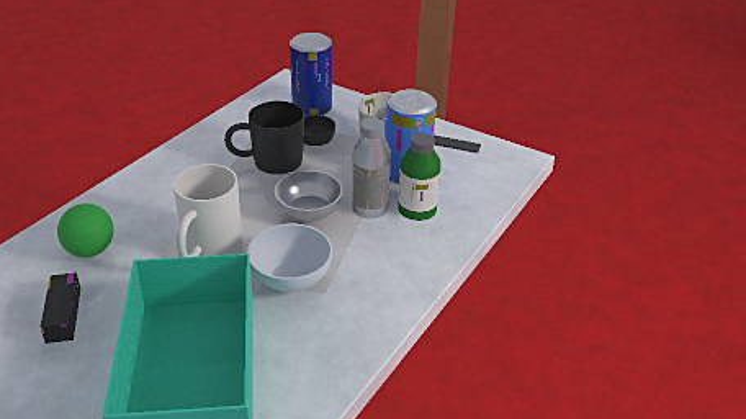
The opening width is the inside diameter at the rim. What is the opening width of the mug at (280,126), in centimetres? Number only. 8
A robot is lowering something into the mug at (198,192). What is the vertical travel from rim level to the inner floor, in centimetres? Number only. 9
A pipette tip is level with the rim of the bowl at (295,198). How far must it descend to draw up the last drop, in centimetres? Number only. 3
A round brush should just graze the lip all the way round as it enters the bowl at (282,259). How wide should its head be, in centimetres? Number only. 9
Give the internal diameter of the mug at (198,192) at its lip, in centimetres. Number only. 7
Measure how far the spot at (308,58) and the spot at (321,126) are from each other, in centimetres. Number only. 11
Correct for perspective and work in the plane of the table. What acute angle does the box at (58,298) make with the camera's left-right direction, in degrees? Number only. 77
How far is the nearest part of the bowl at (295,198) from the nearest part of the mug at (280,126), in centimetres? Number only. 5
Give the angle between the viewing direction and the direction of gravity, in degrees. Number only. 52
